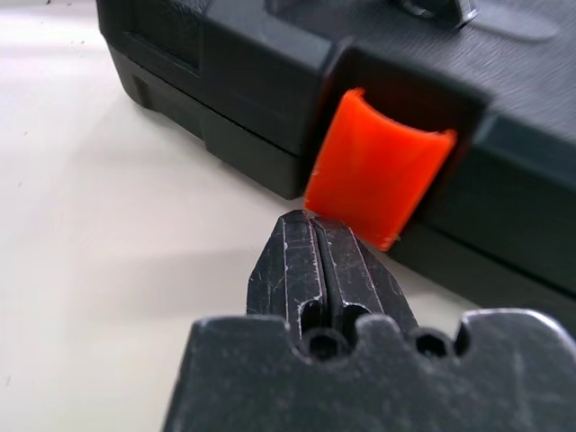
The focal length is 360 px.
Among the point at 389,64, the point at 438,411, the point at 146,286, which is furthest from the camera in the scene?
the point at 146,286

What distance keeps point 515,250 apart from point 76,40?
0.665ft

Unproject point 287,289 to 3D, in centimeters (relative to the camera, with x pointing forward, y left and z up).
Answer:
(6.1, 0.0, -1.3)

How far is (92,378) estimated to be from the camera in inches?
3.54

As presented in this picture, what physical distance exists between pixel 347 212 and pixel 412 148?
0.03 metres

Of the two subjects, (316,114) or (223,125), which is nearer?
(316,114)

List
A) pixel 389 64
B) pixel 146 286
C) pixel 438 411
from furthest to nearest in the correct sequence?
pixel 146 286
pixel 389 64
pixel 438 411

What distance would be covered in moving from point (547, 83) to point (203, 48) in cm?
8.5

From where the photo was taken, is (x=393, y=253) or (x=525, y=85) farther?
(x=393, y=253)

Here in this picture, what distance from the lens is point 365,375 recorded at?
0.127 feet

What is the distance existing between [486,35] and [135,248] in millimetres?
117

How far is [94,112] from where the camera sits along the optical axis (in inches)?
5.68

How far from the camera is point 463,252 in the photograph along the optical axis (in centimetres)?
9.1

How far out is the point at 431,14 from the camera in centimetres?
9.8

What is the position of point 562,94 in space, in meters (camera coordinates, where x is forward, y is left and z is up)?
(0.081, -0.063, 0.026)

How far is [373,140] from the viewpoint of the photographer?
0.08 m

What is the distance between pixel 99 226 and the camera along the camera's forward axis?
114 mm

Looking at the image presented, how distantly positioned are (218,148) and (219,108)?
0.065 feet

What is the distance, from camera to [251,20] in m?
0.09

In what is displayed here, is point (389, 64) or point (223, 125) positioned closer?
point (389, 64)

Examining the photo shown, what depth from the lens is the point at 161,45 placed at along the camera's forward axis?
108 millimetres

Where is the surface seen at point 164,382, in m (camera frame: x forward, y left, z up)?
(0.091, 0.032, -0.044)
